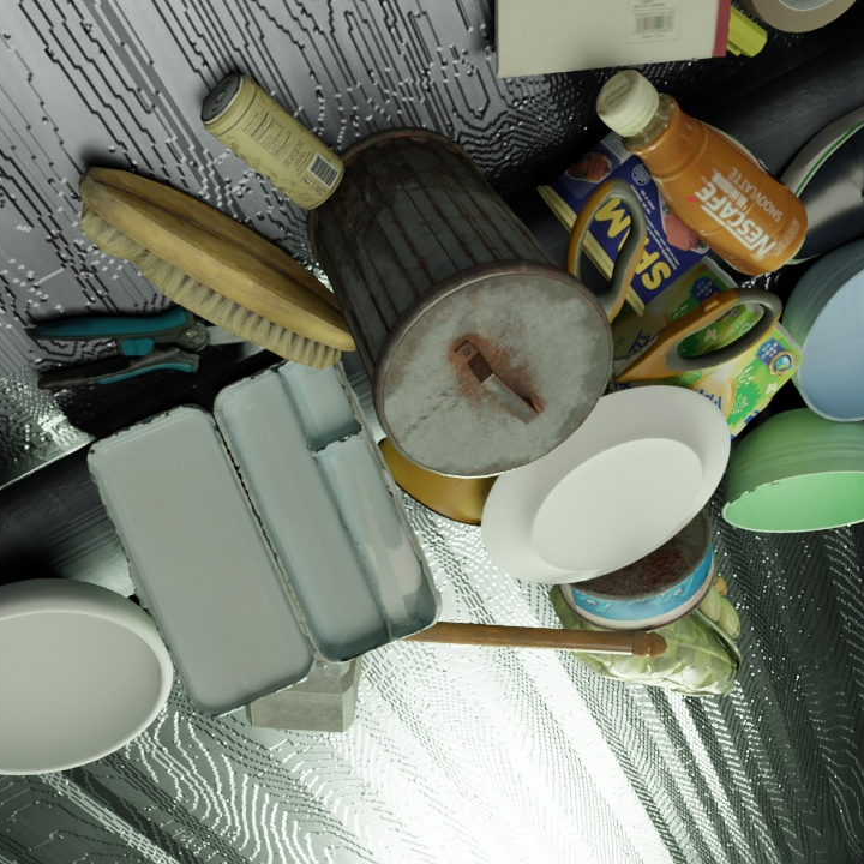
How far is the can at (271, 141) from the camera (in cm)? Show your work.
Edge pixels: (212, 89), (331, 195)
Actual size ≈ 9.2 cm
Size in pixels = √((331 - 212)² + (195 - 89)²) = 159 px
Focal length ≈ 1100 px
Depth = focal length × actual size / size in pixels = 1100 × 9.2 / 159 = 63.6 cm
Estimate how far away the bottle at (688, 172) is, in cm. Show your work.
Edge pixels: (601, 88), (793, 257)
Actual size ≈ 15.5 cm
Size in pixels = √((793 - 601)² + (257 - 88)²) = 256 px
Depth = focal length × actual size / size in pixels = 1100 × 15.5 / 256 = 66.6 cm
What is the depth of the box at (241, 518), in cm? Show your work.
Edge pixels: (234, 383), (354, 660)
Actual size ≈ 20.3 cm
Size in pixels = √((354 - 234)² + (660 - 383)²) = 302 px
Depth = focal length × actual size / size in pixels = 1100 × 20.3 / 302 = 73.9 cm
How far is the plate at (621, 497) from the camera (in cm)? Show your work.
Edge pixels: (502, 570), (716, 405)
Actual size ≈ 18.7 cm
Size in pixels = √((716 - 502)² + (570 - 405)²) = 270 px
Depth = focal length × actual size / size in pixels = 1100 × 18.7 / 270 = 76.2 cm
